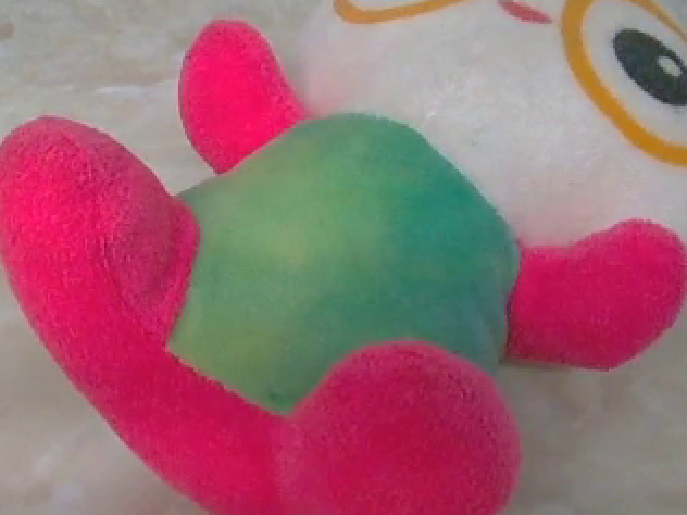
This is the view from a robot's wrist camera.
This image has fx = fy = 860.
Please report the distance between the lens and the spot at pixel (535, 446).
Approximately 21.0cm

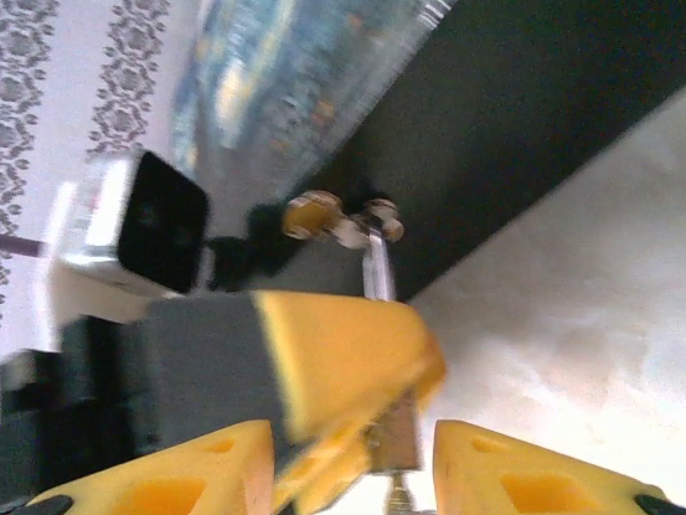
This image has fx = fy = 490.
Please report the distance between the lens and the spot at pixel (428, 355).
Approximately 11.6cm

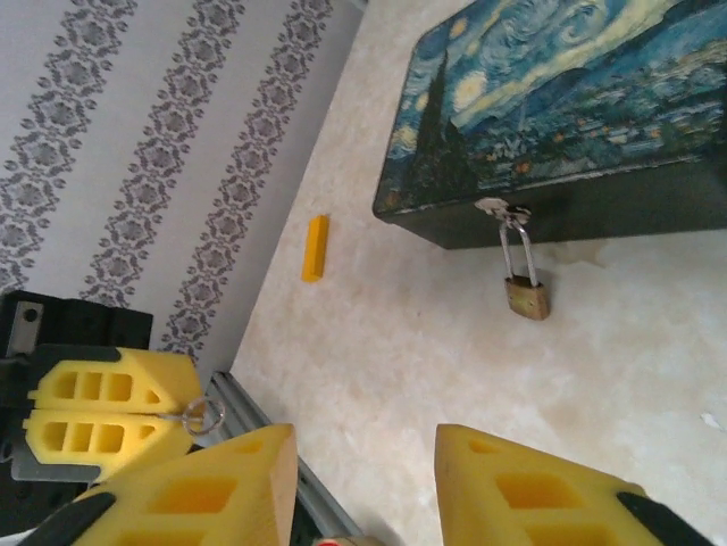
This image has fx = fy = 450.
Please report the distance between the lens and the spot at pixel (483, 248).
Approximately 37.9cm

